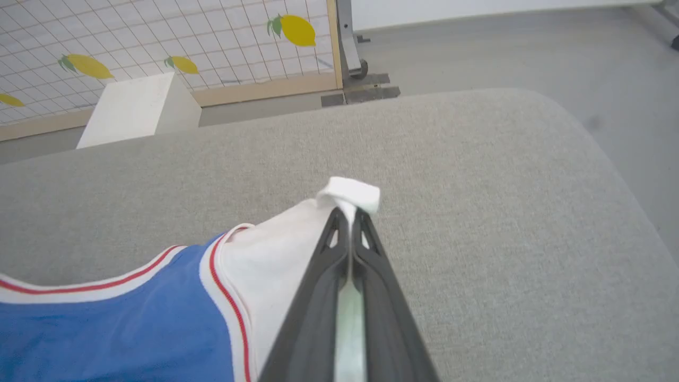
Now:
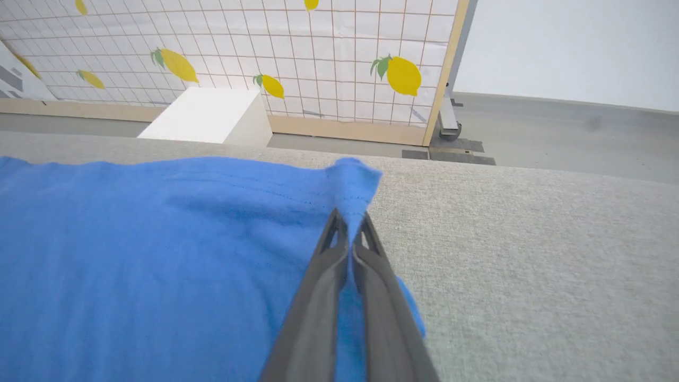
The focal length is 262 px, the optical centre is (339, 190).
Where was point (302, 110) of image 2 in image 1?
[220, 80]
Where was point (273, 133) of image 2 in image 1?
[202, 108]
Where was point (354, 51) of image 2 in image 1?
[246, 17]
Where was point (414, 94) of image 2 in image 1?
[313, 45]
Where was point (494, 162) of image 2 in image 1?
[399, 91]
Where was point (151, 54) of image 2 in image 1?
[59, 62]
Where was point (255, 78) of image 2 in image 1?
[166, 61]
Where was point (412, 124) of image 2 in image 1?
[322, 71]
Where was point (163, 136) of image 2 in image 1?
[99, 140]
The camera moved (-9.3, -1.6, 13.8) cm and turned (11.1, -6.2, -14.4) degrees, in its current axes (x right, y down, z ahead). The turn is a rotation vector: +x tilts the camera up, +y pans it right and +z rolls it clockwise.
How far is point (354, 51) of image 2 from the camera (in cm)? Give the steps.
Same point in image 1: (246, 17)
Lens distortion: small
Without the rotation = (246, 17) rotated by (-11.1, 6.2, 14.4) degrees = (318, 73)
Parallax in x = 318 - 354 = -36 px
Pixels from centre = 318 - 339 = -21 px
Depth = (focal length * move right - pixels from centre * move ahead) / parallax = (262 * (-9.3) - (-21) * 13.8) / (-36) = (-2436.6 - (-289.8)) / (-36) = -2146.8 / (-36) = 59.6 cm
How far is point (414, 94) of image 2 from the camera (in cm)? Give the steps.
Same point in image 1: (313, 45)
Lens distortion: small
Without the rotation = (313, 45) rotated by (-11.1, 6.2, 14.4) degrees = (370, 107)
Parallax in x = 370 - 414 = -44 px
Pixels from centre = 370 - 339 = 31 px
Depth = (focal length * move right - pixels from centre * move ahead) / parallax = (262 * (-9.3) - 31 * 13.8) / (-44) = (-2436.6 - 427.8) / (-44) = -2864.4 / (-44) = 65.1 cm
